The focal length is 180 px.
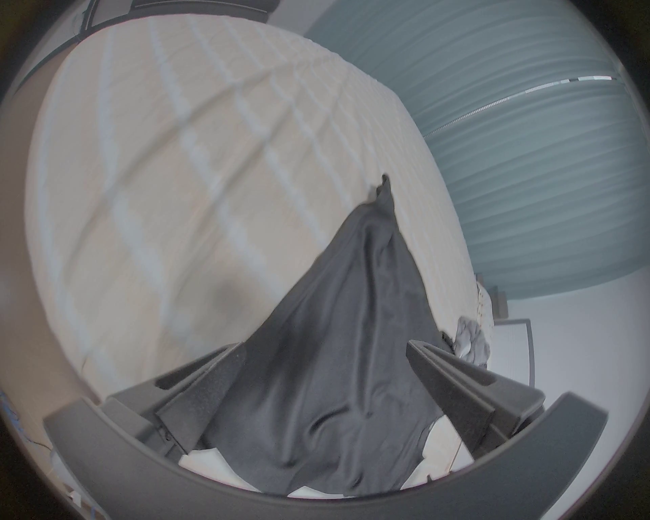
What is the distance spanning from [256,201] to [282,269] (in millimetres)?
65

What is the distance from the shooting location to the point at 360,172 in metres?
0.263

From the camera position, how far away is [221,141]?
13.1 cm

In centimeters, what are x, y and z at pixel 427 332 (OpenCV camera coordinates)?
(21.4, 15.1, 31.4)

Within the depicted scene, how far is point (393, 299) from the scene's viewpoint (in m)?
0.244

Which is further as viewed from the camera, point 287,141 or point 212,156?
point 287,141

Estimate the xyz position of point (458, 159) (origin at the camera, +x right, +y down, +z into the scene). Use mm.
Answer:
(1019, -758, 1015)

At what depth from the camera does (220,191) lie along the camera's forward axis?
127mm

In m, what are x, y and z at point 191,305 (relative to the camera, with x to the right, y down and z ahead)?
(-0.093, 0.032, 0.103)

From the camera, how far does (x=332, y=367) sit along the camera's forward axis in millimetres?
160

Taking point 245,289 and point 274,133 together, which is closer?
point 245,289

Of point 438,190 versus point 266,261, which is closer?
point 266,261

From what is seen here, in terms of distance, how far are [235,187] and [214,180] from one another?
0.063ft

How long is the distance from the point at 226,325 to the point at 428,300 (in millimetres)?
368

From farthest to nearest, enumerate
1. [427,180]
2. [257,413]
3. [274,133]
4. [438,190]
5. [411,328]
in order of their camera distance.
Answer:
[438,190]
[427,180]
[411,328]
[274,133]
[257,413]

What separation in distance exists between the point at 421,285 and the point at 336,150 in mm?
283

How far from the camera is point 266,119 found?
16.3 cm

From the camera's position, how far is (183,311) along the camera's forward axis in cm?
9.8

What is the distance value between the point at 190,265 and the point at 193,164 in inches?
3.32

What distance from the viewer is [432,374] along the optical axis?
0.196 ft

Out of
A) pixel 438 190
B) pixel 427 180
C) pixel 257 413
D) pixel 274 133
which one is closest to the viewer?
pixel 257 413

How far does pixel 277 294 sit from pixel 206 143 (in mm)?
151

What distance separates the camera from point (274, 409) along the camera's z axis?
11.5 cm
